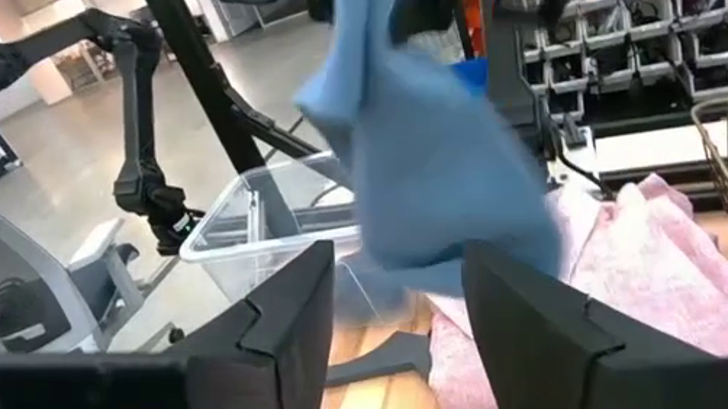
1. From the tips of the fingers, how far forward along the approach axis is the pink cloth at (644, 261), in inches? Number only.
9.1
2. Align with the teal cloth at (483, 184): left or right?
right
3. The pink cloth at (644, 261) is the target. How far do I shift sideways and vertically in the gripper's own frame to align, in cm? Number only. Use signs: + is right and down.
22.4, 13.8
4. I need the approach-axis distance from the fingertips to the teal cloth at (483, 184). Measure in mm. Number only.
17
